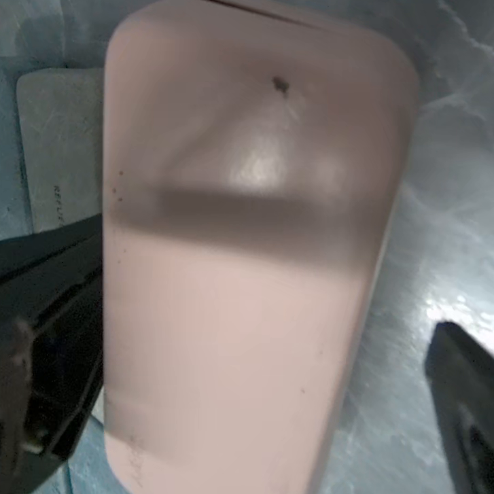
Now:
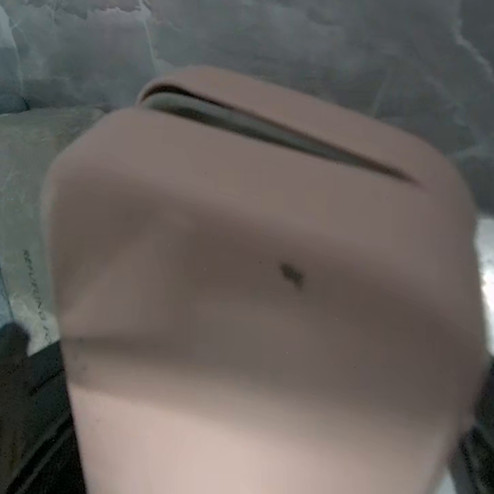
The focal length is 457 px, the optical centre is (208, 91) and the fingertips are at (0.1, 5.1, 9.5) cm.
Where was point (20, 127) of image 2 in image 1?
[64, 74]
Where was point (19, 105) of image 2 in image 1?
[60, 64]
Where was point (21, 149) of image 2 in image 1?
[64, 92]
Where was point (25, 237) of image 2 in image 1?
[58, 173]
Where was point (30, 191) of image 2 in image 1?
[67, 131]
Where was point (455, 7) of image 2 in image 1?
out of view
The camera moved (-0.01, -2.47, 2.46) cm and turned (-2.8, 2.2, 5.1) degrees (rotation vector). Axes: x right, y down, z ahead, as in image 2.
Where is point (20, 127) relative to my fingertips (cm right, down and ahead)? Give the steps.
Same point in image 1: (64, 74)
Lens distortion: small
Without the rotation = (64, 74) rotated by (2.8, -2.2, -5.1) degrees = (42, 65)
Parallax in y = 65 - 127 = -62 px
Pixels from centre = 65 - 91 = -26 px
Depth = (focal length × move down - pixels from centre × move ahead) / parallax = (457 × (-2.47) - (-26) × 2.46) / (-62) = (-1128.79 - (-63.96)) / (-62) = -1064.83 / (-62) = 17.2 cm
Right of the camera = (x - centre x) × depth / focal length = (20 - 208) × 17.2 / 457 = -7.1 cm
Down from the camera = (y - centre y) × depth / focal length = (127 - 91) × 17.2 / 457 = 1.4 cm
From the fingertips = (right, down, depth) - fingertips = (-7.1, 1.4, 17.2) - (0.1, 5.1, 9.5) = (-7.2, -3.7, 7.7) cm
Is that point where the fingertips would close? no
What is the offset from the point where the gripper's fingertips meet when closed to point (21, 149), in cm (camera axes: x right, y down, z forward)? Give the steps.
Same point in image 1: (64, 92)
Lens distortion: small
Without the rotation = (64, 92) rotated by (2.8, -2.2, -5.1) degrees = (44, 83)
Parallax in y = 83 - 149 = -66 px
Pixels from centre = 83 - 91 = -8 px
Depth = (focal length × move down - pixels from centre × move ahead) / parallax = (457 × (-2.47) - (-8) × 2.46) / (-66) = (-1128.79 - (-19.68)) / (-66) = -1109.11 / (-66) = 16.8 cm
Right of the camera = (x - centre x) × depth / focal length = (21 - 208) × 16.8 / 457 = -6.9 cm
Down from the camera = (y - centre y) × depth / focal length = (149 - 91) × 16.8 / 457 = 2.1 cm
From the fingertips = (right, down, depth) - fingertips = (-6.9, 2.1, 16.8) - (0.1, 5.1, 9.5) = (-7.0, -3.0, 7.3) cm
Is that point where the fingertips would close? no
